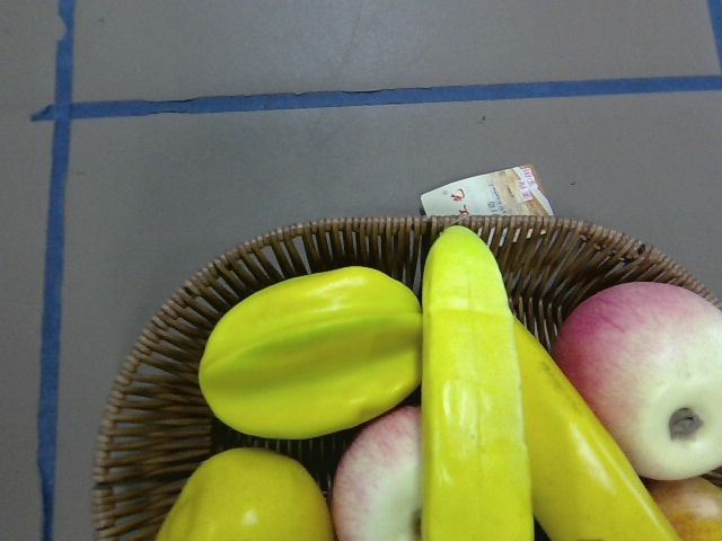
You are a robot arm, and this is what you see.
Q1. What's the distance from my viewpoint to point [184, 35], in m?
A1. Looks like 0.310m.

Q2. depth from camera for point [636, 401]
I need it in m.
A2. About 0.206m.

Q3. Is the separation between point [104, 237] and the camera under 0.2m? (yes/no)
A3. no

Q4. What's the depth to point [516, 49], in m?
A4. Maybe 0.320m.

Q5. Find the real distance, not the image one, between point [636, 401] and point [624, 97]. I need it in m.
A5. It's about 0.200m.

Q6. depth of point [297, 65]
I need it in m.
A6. It's roughly 0.310m from the lens.

